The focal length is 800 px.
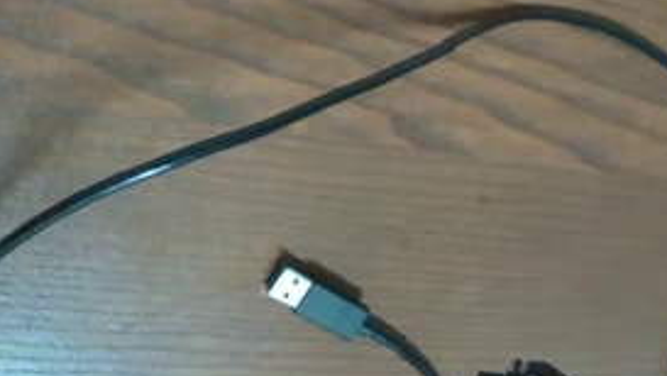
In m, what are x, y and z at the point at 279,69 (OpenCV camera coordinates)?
(-0.019, -0.042, 0.279)

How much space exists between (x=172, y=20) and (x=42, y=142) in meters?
0.06

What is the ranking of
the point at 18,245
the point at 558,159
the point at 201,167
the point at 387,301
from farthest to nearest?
the point at 558,159
the point at 387,301
the point at 201,167
the point at 18,245

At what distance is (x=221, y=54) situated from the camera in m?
0.27

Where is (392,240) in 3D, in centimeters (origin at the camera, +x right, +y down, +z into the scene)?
(2.1, 2.0, 31.2)

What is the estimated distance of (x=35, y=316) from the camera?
252 millimetres

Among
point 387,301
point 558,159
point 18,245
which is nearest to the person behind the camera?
point 18,245

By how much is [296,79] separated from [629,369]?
21.2cm

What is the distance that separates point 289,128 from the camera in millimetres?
284

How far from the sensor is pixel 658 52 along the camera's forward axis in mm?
361

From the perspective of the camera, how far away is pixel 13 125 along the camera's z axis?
0.783ft

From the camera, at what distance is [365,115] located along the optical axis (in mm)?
298

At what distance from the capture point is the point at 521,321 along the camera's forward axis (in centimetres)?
34.8

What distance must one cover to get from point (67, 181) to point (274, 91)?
0.258 ft

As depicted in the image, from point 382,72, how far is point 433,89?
0.02m

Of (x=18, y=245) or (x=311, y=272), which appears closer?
(x=18, y=245)

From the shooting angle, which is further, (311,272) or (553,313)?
(553,313)

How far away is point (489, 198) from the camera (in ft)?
1.08

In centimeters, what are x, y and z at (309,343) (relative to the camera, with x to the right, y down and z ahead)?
(-1.0, 5.7, 30.1)

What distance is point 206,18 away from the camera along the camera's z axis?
263mm

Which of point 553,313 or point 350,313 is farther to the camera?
point 553,313

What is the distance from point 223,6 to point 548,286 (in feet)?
0.61

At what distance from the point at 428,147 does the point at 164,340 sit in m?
0.12
